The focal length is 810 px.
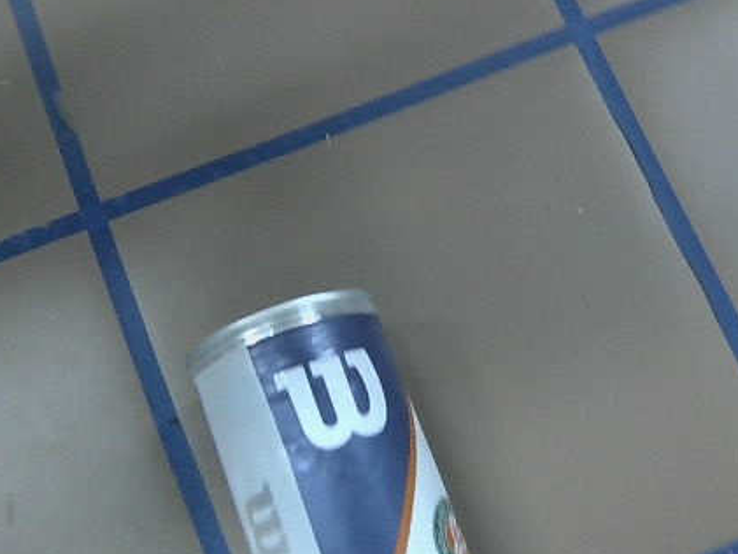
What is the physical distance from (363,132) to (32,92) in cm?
15.4

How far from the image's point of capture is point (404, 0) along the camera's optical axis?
39.2 centimetres

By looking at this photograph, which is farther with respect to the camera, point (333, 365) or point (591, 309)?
point (591, 309)

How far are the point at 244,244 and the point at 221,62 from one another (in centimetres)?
8.9

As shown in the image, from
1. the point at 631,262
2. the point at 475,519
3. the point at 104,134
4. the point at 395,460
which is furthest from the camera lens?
the point at 104,134

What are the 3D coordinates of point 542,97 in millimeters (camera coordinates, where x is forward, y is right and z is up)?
(377, 80, 83)

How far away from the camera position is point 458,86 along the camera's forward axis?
1.246ft

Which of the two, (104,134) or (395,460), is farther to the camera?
(104,134)

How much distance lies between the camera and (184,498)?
338mm

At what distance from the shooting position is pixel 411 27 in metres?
0.388

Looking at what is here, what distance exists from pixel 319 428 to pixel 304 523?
0.031 meters

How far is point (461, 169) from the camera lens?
36.9cm

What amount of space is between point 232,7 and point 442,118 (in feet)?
0.373

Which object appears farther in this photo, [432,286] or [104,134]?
[104,134]

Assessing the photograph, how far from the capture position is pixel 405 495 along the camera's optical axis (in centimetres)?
26.7

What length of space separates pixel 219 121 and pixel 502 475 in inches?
7.96

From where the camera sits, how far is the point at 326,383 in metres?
0.272

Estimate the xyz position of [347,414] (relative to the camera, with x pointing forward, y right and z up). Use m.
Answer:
(0.270, -0.007, -0.046)

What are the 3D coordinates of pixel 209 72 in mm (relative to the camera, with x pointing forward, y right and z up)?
(386, -74, 95)

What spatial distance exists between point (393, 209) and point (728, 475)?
7.21 inches

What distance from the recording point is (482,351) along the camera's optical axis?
348 millimetres

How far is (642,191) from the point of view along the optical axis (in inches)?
14.30

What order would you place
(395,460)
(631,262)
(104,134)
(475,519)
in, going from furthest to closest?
(104,134)
(631,262)
(475,519)
(395,460)
